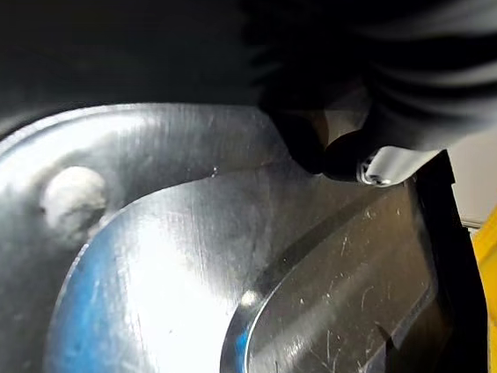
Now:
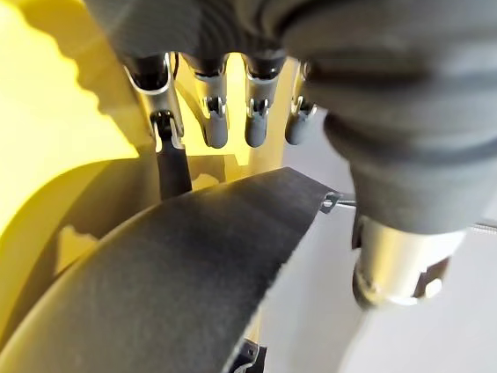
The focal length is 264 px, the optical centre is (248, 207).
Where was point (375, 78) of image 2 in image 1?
on the gripper
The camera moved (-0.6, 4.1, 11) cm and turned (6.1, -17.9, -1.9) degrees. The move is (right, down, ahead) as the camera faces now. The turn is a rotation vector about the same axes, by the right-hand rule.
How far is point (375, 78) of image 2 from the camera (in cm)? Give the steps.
In image 1: it moves with the camera, so can't triangulate
Estimated depth ≈ 5.1 cm
